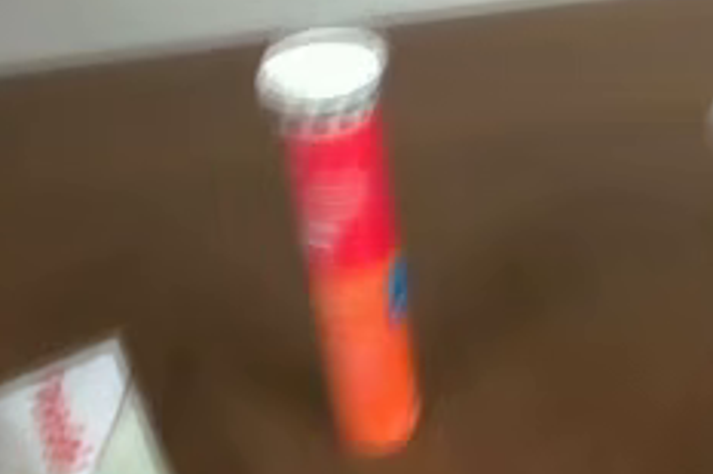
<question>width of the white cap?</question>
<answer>34 mm.</answer>
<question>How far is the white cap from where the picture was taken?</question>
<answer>271 mm.</answer>
